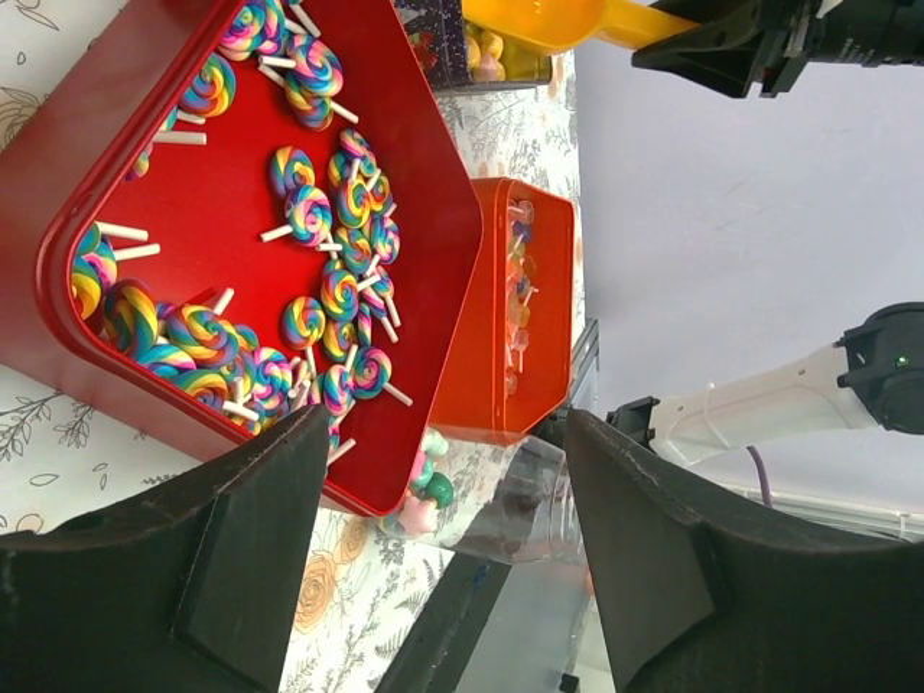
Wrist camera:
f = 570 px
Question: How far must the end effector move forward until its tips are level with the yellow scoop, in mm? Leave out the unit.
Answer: 299

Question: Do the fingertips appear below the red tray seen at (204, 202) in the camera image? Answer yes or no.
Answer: yes

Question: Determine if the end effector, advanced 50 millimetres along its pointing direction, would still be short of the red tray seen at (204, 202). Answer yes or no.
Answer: yes

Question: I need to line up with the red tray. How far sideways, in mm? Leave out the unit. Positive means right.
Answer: -96

